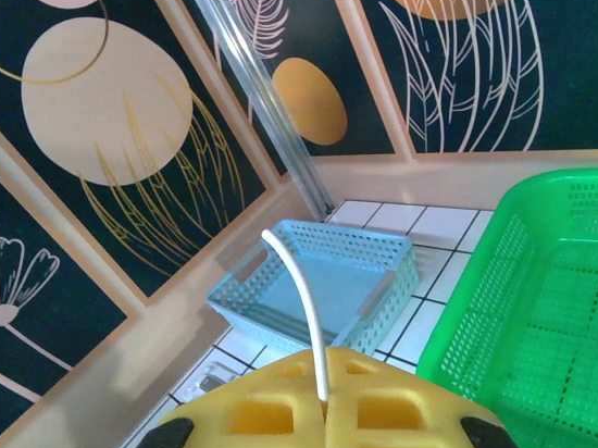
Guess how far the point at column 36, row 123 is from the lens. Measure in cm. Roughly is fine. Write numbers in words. sixty-one centimetres
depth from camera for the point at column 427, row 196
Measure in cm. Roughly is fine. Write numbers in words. seventy-six centimetres
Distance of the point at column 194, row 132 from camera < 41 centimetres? no
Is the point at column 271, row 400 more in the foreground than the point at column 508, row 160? yes
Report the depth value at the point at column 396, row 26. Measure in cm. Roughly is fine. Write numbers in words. fifty-eight centimetres
